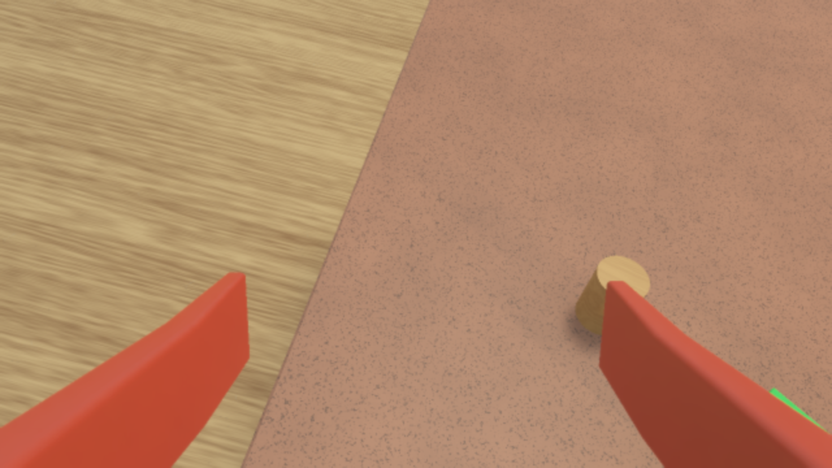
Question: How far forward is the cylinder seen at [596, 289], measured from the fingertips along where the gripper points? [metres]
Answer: Around 0.208 metres to go.

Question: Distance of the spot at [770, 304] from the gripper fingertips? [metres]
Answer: The fingertips are 0.351 metres from the spot at [770, 304].

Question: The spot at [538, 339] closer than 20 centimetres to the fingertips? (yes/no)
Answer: No.

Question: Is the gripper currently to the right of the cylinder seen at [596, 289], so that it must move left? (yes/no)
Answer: No.

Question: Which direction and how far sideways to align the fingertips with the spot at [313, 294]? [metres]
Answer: 0.067 metres left, approximately.

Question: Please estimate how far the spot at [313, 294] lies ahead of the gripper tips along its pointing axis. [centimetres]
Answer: 21.8 centimetres.

